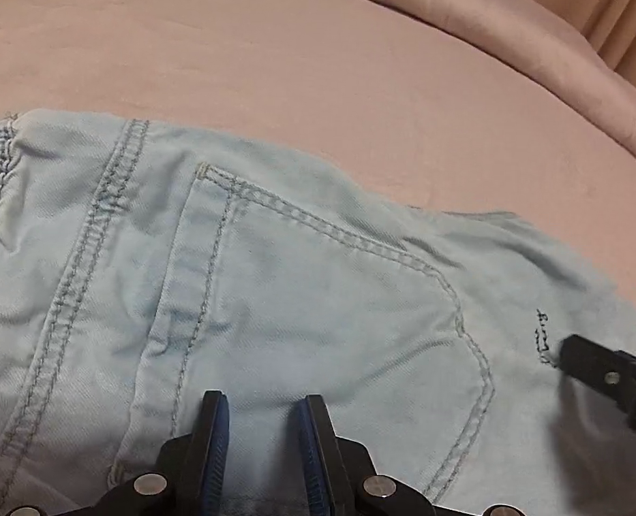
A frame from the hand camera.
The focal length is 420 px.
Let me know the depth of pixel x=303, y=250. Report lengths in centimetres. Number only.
12.8
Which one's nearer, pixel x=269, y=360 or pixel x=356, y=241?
pixel x=269, y=360
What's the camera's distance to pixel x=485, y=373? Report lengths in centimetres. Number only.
13.2
